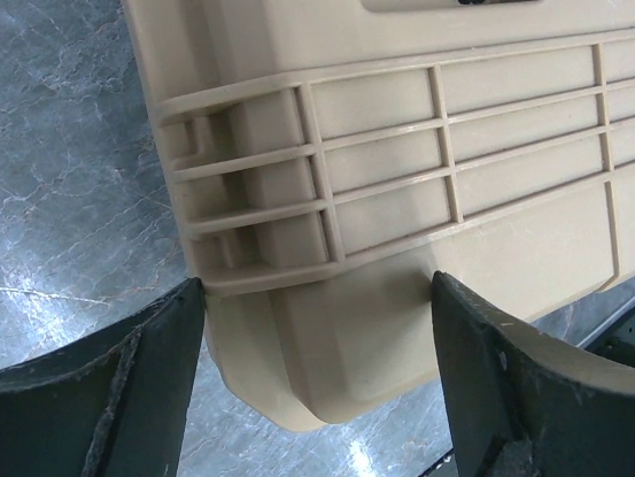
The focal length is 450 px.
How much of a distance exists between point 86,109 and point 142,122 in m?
0.04

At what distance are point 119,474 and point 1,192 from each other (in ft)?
0.85

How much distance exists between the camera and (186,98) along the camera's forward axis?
125 mm

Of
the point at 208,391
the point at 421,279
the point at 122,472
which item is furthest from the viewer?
the point at 208,391

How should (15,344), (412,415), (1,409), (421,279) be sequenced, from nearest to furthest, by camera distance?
(1,409) < (421,279) < (15,344) < (412,415)

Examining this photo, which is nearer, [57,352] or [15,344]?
[57,352]

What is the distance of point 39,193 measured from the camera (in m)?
0.29

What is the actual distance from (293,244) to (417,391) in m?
0.35

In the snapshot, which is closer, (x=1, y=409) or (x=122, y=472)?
(x=1, y=409)

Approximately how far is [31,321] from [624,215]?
34.0 cm

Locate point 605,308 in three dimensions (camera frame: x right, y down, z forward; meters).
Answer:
(0.355, 0.086, 0.547)

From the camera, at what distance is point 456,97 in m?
0.15

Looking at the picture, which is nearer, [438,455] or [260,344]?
[260,344]

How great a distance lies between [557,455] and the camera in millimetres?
69

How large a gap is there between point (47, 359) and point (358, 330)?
0.276 ft

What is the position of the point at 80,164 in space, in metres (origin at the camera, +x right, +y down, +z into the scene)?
(-0.155, -0.048, 0.294)

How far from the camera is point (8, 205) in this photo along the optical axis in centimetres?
27.9

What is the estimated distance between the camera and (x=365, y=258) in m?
0.14

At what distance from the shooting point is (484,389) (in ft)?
0.32

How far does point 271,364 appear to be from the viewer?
15.7cm

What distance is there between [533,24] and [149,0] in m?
0.13

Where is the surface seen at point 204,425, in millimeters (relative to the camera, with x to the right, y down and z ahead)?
(-86, 143, 346)

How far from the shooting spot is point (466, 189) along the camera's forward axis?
15.4 cm
